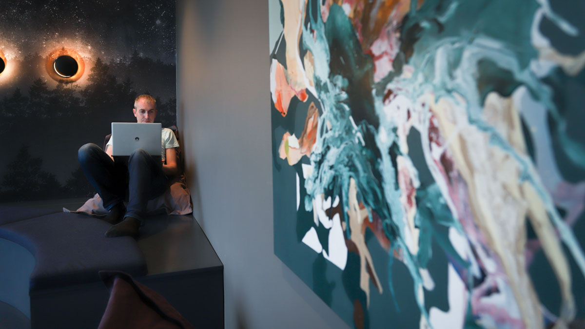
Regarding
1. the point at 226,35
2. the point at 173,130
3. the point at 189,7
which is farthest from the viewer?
the point at 173,130

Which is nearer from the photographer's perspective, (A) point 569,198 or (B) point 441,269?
(A) point 569,198

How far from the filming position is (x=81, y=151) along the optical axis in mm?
2564

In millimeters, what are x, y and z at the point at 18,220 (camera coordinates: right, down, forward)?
(-1964, 399, 2480)

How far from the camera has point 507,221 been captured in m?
0.30

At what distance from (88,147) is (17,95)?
185 centimetres

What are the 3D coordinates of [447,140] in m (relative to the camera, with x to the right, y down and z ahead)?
(0.16, -0.03, 0.36)

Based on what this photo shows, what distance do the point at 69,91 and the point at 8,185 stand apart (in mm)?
1184

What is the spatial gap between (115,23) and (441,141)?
14.6ft

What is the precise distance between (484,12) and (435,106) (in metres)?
0.10

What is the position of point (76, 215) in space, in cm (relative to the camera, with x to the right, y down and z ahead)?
(-156, 37, 251)

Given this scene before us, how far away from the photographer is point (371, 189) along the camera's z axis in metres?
0.49

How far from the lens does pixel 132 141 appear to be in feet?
8.86

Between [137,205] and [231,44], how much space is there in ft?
4.63

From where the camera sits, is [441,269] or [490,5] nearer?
[490,5]

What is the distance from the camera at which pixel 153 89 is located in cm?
409

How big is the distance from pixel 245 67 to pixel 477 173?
1021mm

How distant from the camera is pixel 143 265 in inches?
65.4

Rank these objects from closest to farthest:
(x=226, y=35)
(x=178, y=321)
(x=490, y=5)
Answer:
(x=490, y=5) < (x=178, y=321) < (x=226, y=35)

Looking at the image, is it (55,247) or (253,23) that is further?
(55,247)

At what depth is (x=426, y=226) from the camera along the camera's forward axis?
39cm

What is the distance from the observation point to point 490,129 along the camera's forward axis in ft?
1.02

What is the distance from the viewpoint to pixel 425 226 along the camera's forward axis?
391 millimetres
